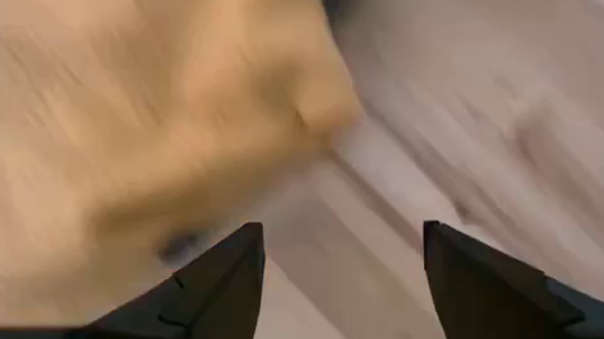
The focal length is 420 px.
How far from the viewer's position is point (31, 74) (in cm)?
16.8

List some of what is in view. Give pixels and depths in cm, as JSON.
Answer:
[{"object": "towel", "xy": [96, 110], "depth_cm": 17.2}]

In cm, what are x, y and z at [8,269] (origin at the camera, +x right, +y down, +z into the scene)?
(-12.5, 4.3, 17.7)

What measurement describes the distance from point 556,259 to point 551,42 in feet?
0.384

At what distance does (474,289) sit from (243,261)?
4.5cm

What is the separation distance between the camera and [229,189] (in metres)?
0.201

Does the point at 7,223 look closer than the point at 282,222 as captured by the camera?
Yes

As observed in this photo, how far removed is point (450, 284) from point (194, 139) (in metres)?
0.123

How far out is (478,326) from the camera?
79 mm

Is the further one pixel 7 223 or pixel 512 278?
pixel 7 223

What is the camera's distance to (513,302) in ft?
0.221

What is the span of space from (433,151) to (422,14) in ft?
0.256

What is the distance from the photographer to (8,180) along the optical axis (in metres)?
0.172

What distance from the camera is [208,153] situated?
0.576 feet

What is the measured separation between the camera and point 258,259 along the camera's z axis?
0.092 m

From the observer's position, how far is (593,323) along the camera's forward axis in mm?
57

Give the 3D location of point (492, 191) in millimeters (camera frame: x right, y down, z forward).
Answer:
(103, 12, 221)

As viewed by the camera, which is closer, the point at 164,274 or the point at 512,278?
the point at 512,278
